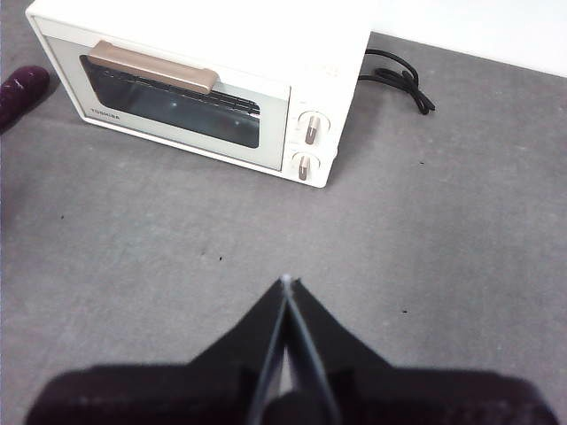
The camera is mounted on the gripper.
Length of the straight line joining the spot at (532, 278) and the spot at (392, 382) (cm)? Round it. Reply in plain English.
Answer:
Approximately 60 cm.
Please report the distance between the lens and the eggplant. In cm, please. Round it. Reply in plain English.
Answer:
59 cm.
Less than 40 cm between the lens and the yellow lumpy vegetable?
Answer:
I can't see the yellow lumpy vegetable here.
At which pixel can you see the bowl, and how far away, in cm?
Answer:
I can't see the bowl here.
